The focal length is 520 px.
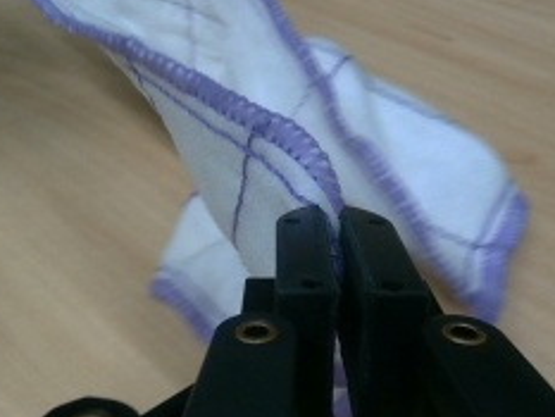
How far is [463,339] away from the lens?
6.9 centimetres

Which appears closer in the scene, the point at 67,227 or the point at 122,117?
the point at 67,227

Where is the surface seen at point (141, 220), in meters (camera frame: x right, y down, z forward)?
(-0.057, 0.005, 0.216)

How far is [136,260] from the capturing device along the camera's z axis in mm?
203

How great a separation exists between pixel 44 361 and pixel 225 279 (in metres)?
0.07

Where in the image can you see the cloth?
[251,146]

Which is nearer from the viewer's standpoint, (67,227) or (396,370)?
(396,370)

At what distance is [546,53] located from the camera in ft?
0.90

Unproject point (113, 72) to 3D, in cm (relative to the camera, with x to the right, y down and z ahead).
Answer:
(-9.0, -7.4, 28.5)

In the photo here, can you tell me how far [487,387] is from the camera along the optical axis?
0.195 feet

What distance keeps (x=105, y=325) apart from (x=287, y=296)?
0.432 feet

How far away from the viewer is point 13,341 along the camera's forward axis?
0.18 m

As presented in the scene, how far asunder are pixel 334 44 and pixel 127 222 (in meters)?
0.15

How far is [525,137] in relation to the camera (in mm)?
235

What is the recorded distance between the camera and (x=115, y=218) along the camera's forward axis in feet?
0.71

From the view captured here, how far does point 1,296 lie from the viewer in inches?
7.73

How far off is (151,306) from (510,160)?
0.16 m

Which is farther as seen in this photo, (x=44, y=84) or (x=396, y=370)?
(x=44, y=84)
